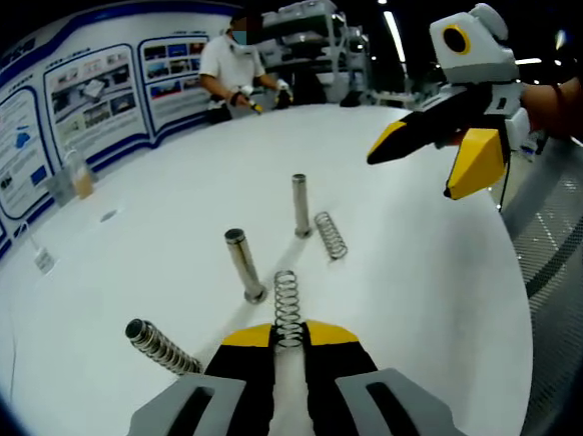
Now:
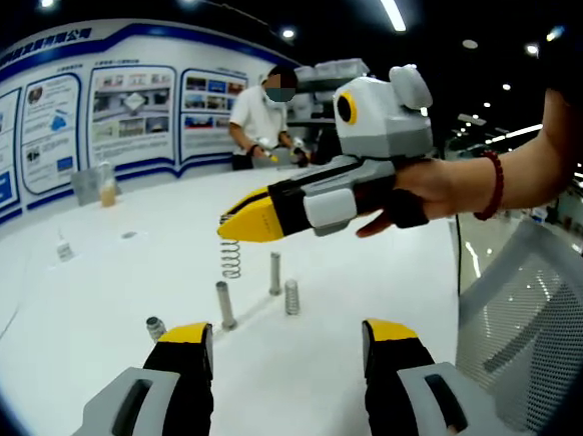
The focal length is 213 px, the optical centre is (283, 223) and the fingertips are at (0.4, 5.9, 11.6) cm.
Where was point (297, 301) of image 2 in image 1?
[340, 238]
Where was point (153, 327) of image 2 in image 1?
[137, 339]
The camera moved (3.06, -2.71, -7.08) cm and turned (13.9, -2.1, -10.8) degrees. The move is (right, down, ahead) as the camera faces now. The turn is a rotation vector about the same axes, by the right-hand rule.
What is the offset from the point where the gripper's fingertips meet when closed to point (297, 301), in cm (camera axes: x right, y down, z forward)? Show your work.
Match in image 1: (340, 238)
Lens distortion: small
Corrected for the turn = (340, 238) rotated by (-13.9, 2.1, 10.8) degrees = (343, 304)
Disparity in x = 343 − 297 = 46 px
Pixels from centre = 343 − 283 = 60 px
Depth = (focal length × move right − pixels from centre × move ahead) / disparity = (213 × 3.06 − 60 × (-7.08)) / 46 = (651.78 − (-424.8)) / 46 = 1076.58 / 46 = 23.4 cm
Right of the camera ≈ 1.5 cm
Down from the camera ≈ 9.0 cm
Offset = (right, down, depth) − fingertips = (1.5, 9.0, 23.4) − (0.4, 5.9, 11.6) = (1.1, 3.1, 11.8) cm
Would the fingertips close on that exact spot? no
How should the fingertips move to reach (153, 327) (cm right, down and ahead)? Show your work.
Match in image 1: (137, 339)
Lens distortion: too large to triangulate
Depth ≈ 12.8 cm
Right of the camera ≈ -10.1 cm
Down from the camera ≈ 8.1 cm
Offset = (right, down, depth) − fingertips = (-10.1, 8.1, 12.8) − (0.4, 5.9, 11.6) = (-10.5, 2.2, 1.2) cm
Would the fingertips close on that exact spot? no
